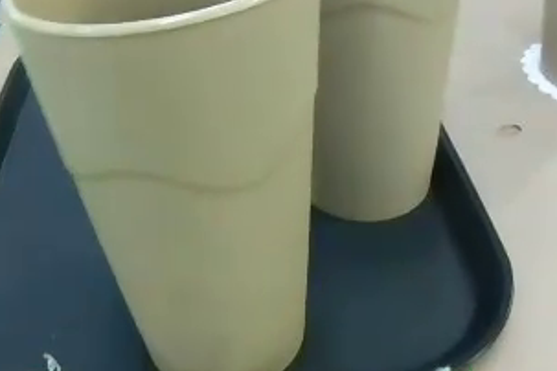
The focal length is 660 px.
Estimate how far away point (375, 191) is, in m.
0.29
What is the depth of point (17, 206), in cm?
35.0
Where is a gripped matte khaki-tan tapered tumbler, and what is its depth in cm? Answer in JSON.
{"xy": [166, 32], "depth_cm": 13.8}
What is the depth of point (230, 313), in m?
0.21
